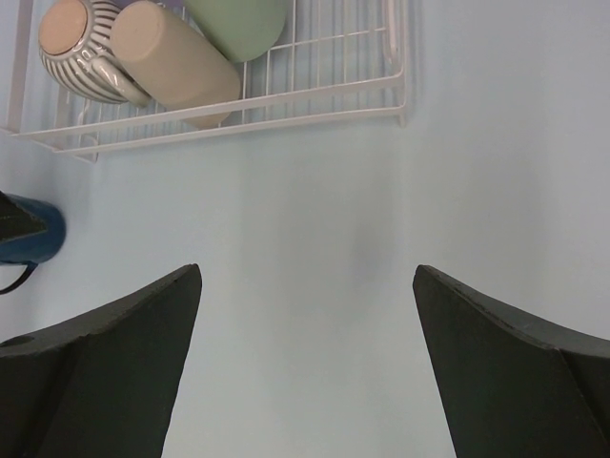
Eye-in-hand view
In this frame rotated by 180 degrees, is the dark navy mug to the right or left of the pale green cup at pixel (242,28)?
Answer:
Right.
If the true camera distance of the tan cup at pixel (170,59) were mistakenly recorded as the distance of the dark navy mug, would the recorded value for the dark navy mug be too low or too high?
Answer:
Too low.
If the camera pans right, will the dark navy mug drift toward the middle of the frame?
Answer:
No.
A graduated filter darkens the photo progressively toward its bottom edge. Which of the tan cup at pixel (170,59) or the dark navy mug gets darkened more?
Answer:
The dark navy mug.
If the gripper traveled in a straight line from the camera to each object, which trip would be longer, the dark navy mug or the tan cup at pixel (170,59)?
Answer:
The dark navy mug.
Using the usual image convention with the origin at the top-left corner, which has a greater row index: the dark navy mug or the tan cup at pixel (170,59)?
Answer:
The dark navy mug.
